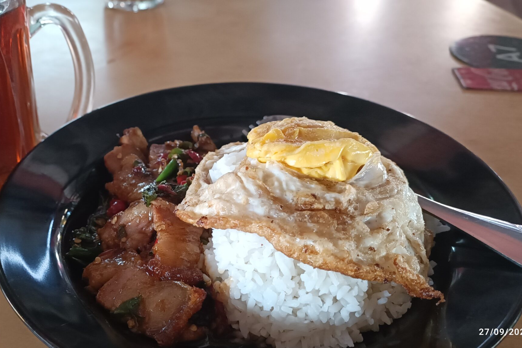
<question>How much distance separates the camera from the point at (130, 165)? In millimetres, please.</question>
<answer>~288 mm</answer>
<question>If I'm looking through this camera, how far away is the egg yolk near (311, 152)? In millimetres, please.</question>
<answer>~216 mm</answer>
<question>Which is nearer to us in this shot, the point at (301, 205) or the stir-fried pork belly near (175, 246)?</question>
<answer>the point at (301, 205)</answer>
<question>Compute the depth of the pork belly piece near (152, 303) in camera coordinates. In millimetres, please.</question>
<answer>~232 mm</answer>
